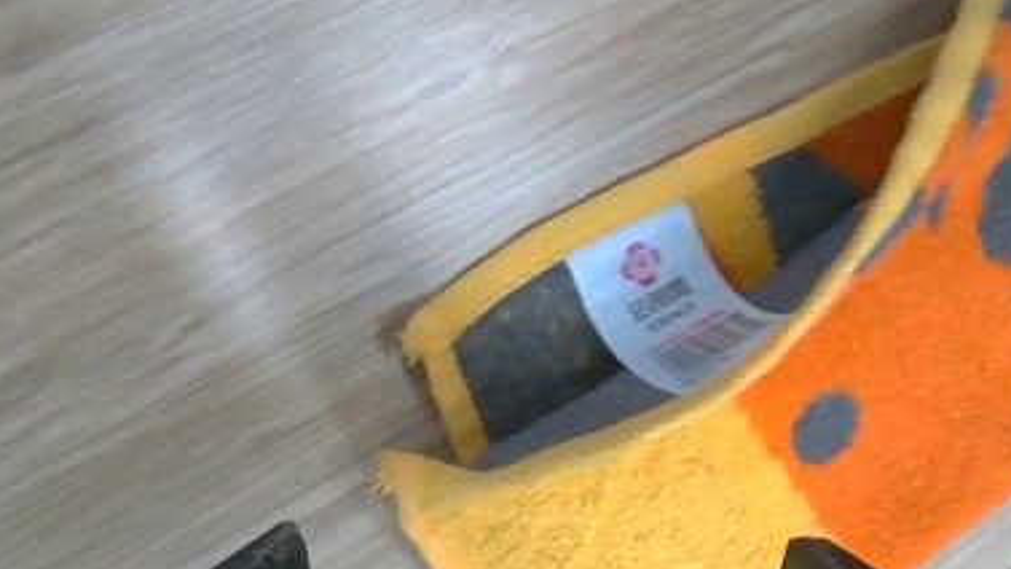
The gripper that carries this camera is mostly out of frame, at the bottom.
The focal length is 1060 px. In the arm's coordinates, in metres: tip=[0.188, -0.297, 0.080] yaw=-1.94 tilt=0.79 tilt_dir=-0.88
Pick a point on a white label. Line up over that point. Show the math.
White label: at (655, 293)
Where the gripper would land: (441, 480)
Error right in the picture ≈ 0.054 m
Error up in the picture ≈ 0.030 m
Picture right, in the arm's axes = (cos(yaw), sin(yaw)) = (cos(-1.94), sin(-1.94)) = (-0.361, -0.933)
Picture up, in the arm's axes = (-sin(yaw), cos(yaw)) = (0.933, -0.361)
Move = error right × picture right + error up × picture up = 0.054 × (-0.361, -0.933) + 0.030 × (0.933, -0.361) = (0.008, -0.061) m
New position = tip + move = (0.188, -0.297) + (0.008, -0.061) = (0.196, -0.358) m
Distance to move = √(0.008² + (-0.061)²) = 0.062 m
Already lined up (within 0.02 m)? 0.062 ≥ 0.02, so no
